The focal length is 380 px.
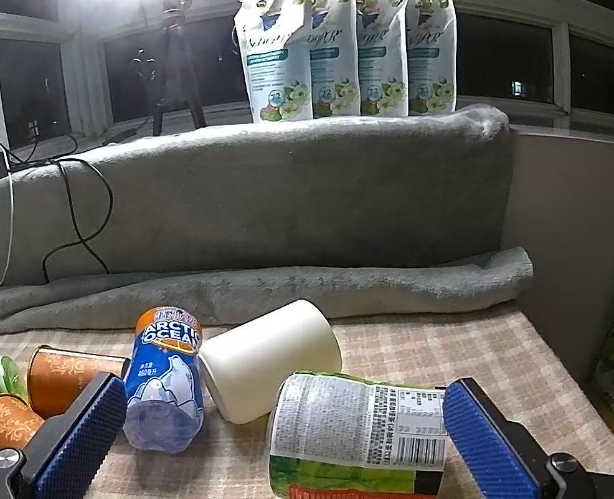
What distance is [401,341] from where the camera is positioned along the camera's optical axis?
0.364 metres

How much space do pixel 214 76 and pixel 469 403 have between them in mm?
1193

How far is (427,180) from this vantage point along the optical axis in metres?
0.402

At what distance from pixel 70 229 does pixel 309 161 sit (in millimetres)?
296

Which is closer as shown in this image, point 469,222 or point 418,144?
point 418,144

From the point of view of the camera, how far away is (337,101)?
48.9cm

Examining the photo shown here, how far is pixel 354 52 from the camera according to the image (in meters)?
0.457

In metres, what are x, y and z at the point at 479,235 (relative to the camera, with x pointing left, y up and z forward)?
(-0.207, 0.018, 0.430)

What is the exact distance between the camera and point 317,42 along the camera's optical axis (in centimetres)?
45.5

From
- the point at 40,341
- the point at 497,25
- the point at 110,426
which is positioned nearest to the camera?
the point at 110,426

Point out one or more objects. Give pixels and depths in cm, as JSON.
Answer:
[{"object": "labelled cup", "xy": [359, 440], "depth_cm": 17.8}, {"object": "blue cup", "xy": [164, 384], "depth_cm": 23.8}, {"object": "padded grey ledge", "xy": [218, 200], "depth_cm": 40.2}]

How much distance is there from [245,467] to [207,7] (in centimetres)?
114.0

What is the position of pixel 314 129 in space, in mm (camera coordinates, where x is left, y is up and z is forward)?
(-8, 124, 385)

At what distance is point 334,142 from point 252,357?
232 mm

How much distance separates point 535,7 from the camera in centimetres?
94.7

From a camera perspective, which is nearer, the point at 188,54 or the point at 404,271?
the point at 404,271

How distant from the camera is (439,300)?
0.378 meters

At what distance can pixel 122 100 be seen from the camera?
1082mm
